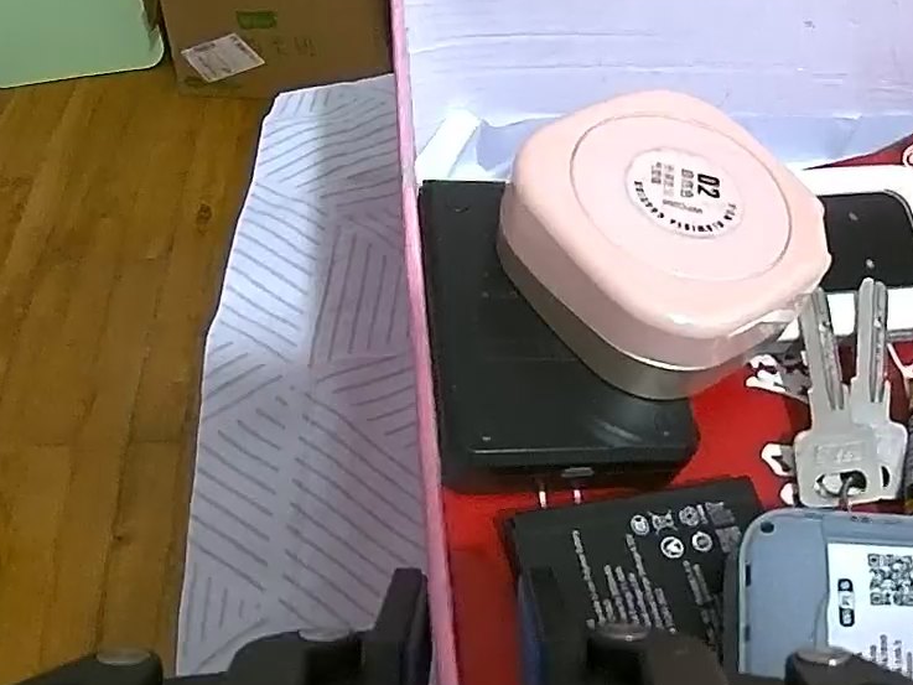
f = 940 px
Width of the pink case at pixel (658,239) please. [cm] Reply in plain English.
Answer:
The pink case at pixel (658,239) is roughly 7.3 cm across.
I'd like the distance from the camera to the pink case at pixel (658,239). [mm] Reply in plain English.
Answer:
The pink case at pixel (658,239) sits 209 mm from the camera.
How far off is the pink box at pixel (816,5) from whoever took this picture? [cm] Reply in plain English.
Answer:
The distance from the camera to the pink box at pixel (816,5) is 25.2 cm.
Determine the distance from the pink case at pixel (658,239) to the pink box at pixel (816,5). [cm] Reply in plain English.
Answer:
The actual distance between the pink case at pixel (658,239) and the pink box at pixel (816,5) is close to 11.0 cm.
